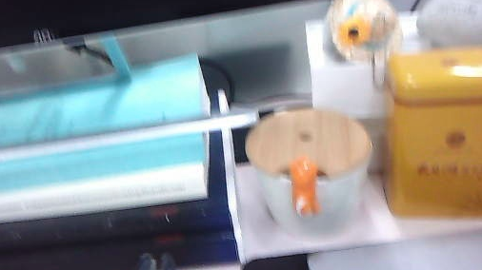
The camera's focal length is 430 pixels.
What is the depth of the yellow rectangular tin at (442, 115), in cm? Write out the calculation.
Physical size: about 14.5 cm
Edge pixels: (442, 48), (442, 218)
Size in the image = 218 - 48 = 170 px
Depth = focal length * physical size / size in the image = 430 * 14.5 / 170 = 36.7 cm
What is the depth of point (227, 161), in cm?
42.3
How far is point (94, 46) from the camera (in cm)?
52.2
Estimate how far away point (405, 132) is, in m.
0.347
